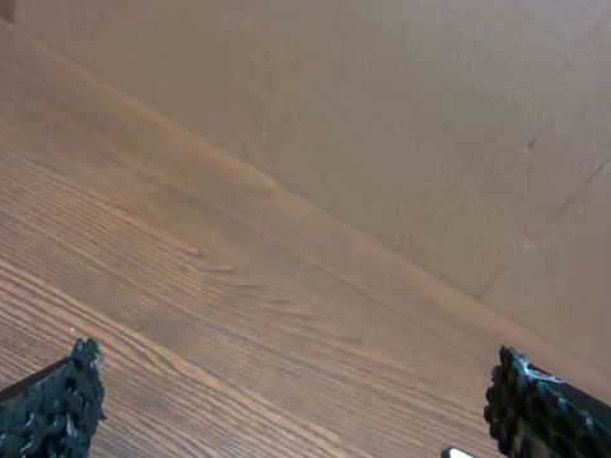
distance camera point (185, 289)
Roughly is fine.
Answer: 35 centimeters
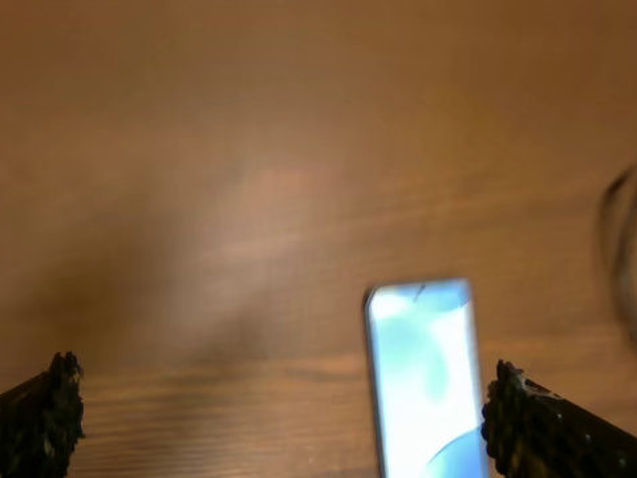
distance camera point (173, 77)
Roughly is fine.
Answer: 27 centimeters
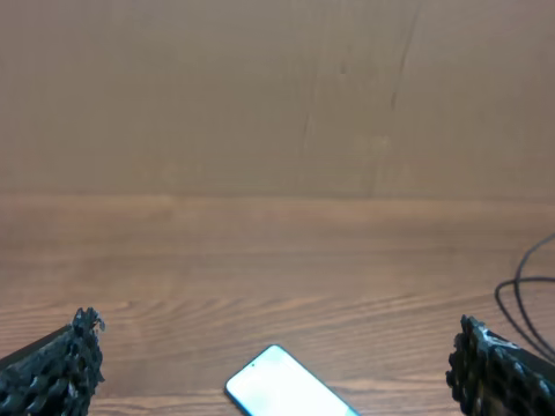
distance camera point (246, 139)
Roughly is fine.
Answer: 64 centimeters
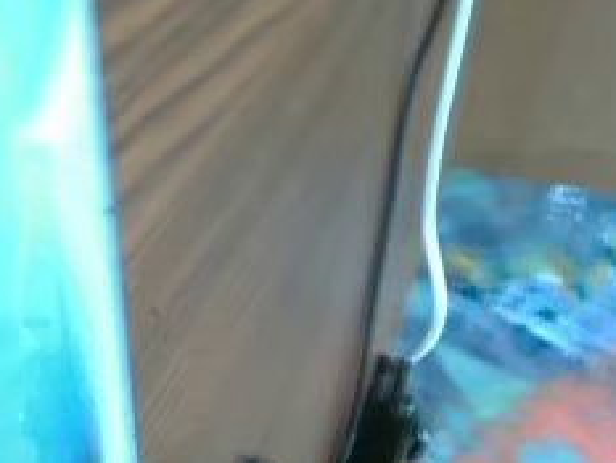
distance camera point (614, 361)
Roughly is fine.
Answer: 106 centimeters
